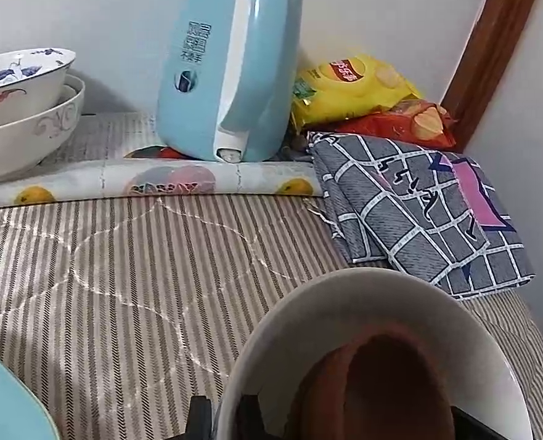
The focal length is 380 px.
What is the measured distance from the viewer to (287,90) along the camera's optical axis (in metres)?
0.387

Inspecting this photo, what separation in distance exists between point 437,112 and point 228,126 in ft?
0.907

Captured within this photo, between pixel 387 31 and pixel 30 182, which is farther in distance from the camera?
pixel 387 31

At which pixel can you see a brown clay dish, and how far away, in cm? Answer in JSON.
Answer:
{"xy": [382, 417], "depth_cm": 11.9}

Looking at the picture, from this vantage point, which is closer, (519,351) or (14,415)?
(14,415)

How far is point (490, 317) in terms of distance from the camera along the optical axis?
35.4 cm

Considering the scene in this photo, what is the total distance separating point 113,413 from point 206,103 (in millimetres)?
278

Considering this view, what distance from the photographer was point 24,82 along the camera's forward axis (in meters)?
0.250

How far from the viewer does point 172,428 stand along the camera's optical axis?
0.618 ft

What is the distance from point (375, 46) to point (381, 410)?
54.2 cm

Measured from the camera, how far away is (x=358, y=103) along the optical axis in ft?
1.462

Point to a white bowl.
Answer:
(382, 313)

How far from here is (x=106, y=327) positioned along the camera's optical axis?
0.225 metres

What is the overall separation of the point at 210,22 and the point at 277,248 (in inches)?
8.62

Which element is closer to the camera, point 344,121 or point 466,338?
point 466,338

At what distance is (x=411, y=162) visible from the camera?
388 millimetres

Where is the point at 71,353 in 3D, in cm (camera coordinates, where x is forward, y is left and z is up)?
(20.4, 12.6, -8.0)

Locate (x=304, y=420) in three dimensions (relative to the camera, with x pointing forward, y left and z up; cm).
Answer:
(9.4, -1.0, -5.5)

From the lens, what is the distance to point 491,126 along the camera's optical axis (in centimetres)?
57.6
